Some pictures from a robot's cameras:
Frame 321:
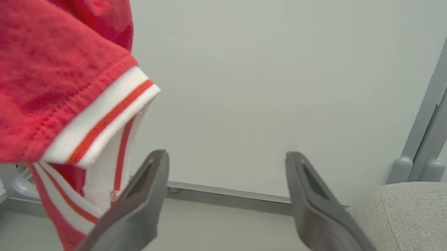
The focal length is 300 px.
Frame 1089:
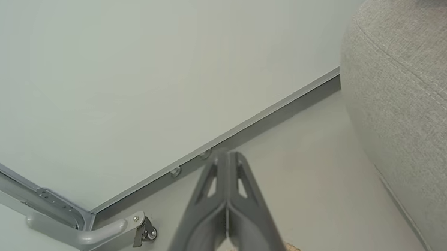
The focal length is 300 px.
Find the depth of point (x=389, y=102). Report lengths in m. 0.27
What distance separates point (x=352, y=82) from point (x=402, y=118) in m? 0.10
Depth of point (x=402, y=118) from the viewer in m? 0.26
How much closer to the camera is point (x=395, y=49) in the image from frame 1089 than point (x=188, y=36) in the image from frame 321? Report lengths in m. 0.34
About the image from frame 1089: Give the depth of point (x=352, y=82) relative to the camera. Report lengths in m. 0.35
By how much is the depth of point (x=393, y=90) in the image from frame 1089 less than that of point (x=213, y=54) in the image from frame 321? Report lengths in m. 0.36
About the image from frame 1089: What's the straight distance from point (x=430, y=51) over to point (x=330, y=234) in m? 0.38
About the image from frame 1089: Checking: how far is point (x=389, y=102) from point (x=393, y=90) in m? 0.01
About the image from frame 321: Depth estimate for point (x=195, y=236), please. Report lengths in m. 0.73
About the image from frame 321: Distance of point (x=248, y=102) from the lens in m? 0.66
